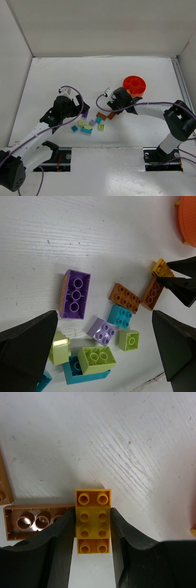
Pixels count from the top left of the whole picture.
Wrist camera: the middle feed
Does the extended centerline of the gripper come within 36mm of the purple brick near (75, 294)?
no

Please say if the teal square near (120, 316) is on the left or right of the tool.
right

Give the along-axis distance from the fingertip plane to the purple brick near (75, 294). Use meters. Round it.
roughly 0.06m

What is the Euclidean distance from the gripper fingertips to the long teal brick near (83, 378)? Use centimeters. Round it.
roughly 12cm

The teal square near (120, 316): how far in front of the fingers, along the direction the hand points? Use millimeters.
roughly 59mm

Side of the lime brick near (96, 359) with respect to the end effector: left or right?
left

